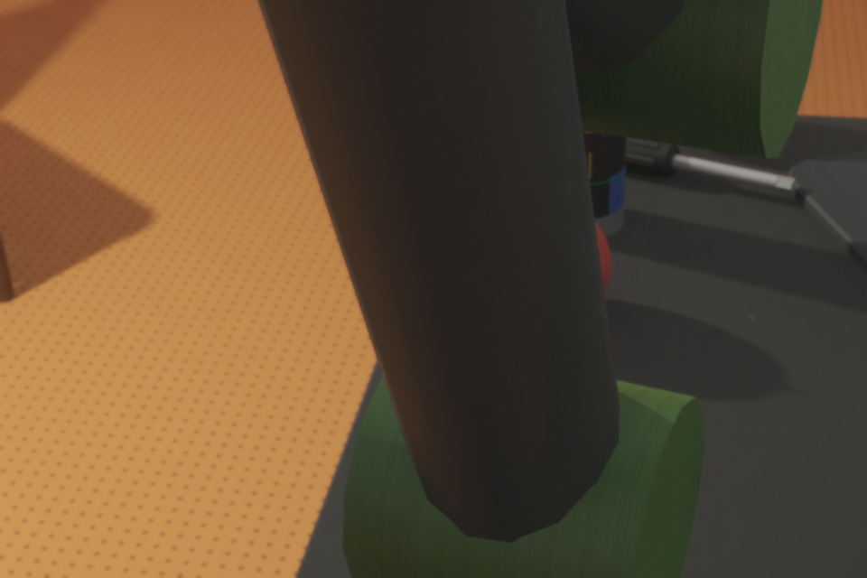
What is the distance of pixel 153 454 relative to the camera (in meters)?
1.982

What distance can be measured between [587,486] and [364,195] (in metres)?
0.156

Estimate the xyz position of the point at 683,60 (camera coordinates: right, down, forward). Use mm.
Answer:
(70, -64, 427)

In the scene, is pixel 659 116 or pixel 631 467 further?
pixel 631 467

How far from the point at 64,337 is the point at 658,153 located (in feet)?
4.746

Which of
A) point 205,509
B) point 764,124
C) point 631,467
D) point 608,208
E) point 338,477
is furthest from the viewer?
point 205,509

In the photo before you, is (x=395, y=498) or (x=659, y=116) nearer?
(x=659, y=116)

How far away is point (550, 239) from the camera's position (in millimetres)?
399

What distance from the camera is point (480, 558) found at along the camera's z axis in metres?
0.506

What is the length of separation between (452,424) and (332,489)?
0.928 ft

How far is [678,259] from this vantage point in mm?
890

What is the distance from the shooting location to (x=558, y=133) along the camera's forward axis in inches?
15.00

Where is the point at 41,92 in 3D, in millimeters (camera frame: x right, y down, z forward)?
(-766, -384, 2969)

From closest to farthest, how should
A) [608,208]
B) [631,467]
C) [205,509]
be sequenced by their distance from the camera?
[631,467] → [608,208] → [205,509]

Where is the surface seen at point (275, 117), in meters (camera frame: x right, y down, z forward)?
(-0.295, -0.319, 2.831)

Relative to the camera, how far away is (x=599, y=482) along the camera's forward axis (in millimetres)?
492

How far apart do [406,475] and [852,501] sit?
0.915 ft

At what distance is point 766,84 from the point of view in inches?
16.93

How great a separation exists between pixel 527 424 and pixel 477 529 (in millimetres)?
65

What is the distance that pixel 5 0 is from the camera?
3.401m

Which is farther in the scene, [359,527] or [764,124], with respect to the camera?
[359,527]

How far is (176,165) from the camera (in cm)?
268.0

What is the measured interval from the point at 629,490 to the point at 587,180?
0.387 feet
